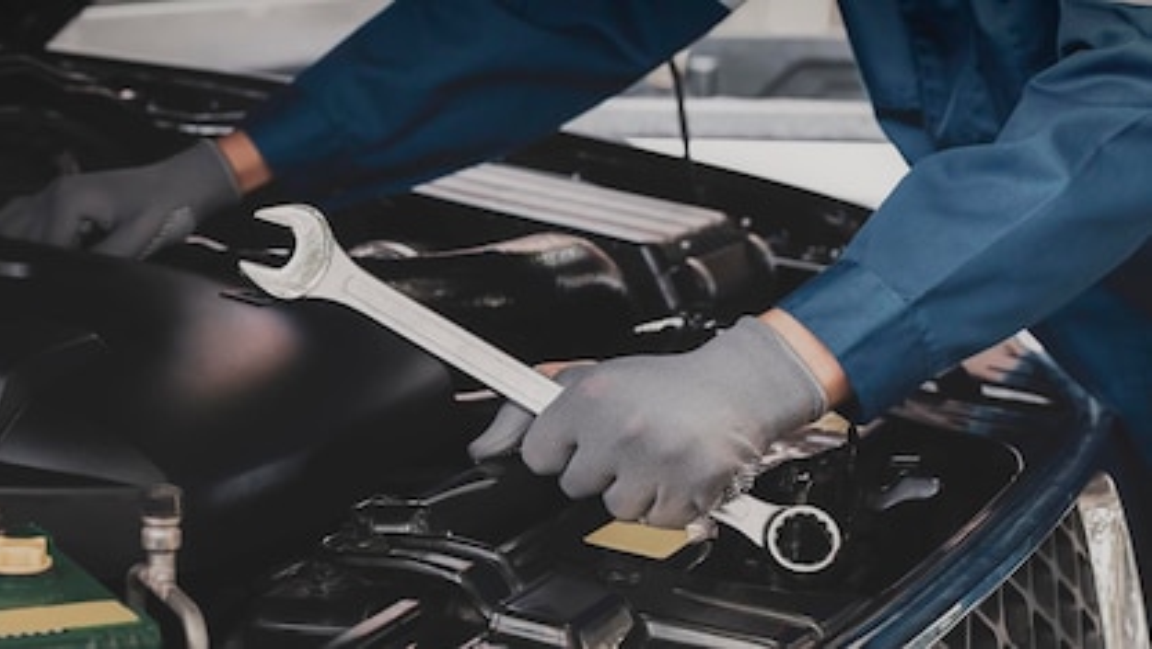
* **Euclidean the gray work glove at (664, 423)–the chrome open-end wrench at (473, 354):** 0.11 meters
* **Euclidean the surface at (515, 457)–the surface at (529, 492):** 0.03 meters
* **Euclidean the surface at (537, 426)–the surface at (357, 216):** 0.54 meters
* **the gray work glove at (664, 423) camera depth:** 1.68 meters
